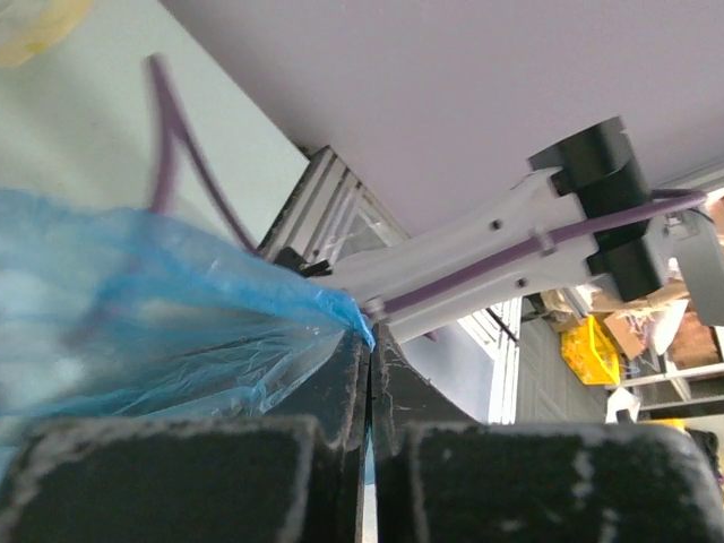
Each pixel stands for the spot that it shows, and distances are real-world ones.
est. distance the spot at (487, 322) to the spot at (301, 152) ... 19.4 in
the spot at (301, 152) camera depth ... 29.3 in
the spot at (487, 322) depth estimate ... 37.8 in
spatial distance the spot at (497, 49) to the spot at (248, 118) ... 12.9 in
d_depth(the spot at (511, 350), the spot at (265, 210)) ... 15.1 in
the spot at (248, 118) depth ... 25.4 in
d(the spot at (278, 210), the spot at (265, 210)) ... 0.9 in
